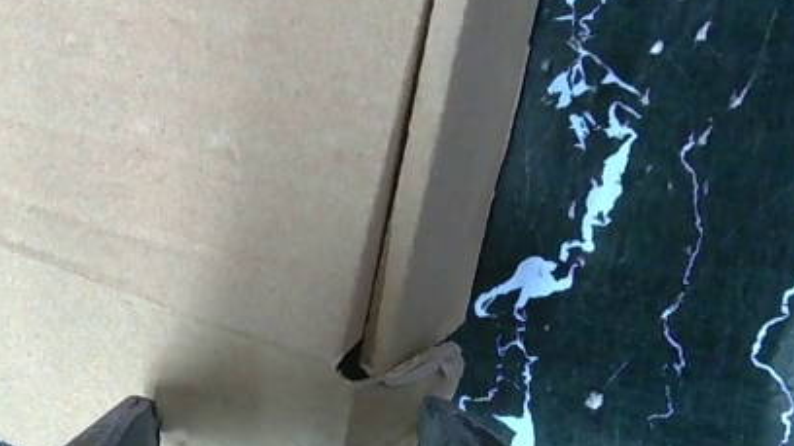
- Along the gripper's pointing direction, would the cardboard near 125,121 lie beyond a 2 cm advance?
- Yes.
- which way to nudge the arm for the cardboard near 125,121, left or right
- Left, that's it.
